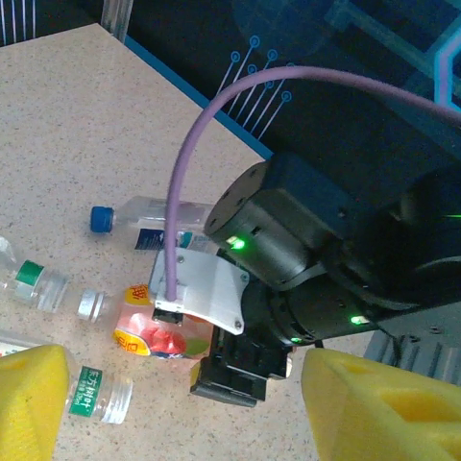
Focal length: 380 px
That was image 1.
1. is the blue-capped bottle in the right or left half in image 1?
Left.
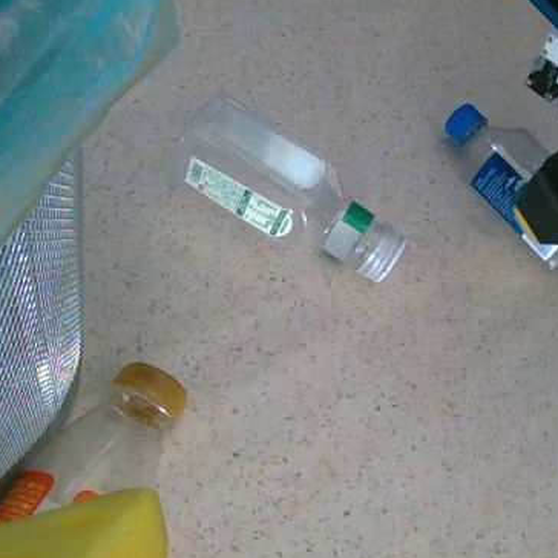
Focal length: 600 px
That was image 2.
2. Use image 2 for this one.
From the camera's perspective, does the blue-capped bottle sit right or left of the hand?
Right.
